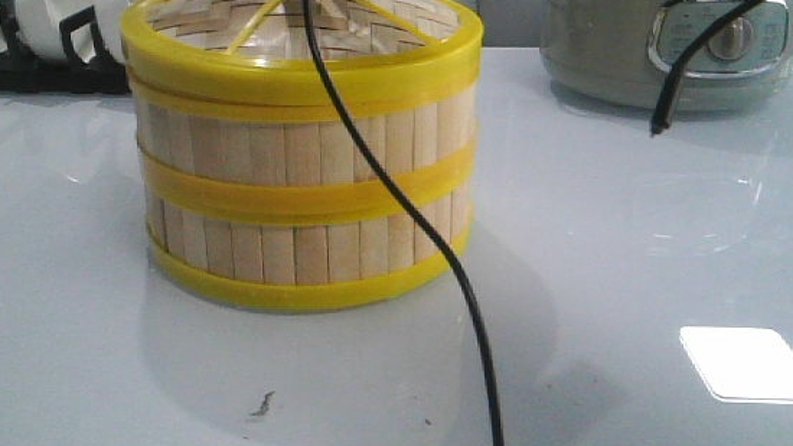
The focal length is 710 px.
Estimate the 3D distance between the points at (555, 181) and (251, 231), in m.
0.286
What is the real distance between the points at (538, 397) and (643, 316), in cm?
10.0
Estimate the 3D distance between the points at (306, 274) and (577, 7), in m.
0.447
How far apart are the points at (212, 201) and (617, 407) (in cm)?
22.8
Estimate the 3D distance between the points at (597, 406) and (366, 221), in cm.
14.7
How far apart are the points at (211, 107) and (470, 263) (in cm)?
19.6
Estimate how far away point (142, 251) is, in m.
0.470
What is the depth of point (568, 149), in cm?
62.8
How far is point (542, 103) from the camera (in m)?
0.749
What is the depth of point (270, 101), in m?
0.354
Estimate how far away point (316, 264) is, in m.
0.389
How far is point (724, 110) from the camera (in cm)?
66.4
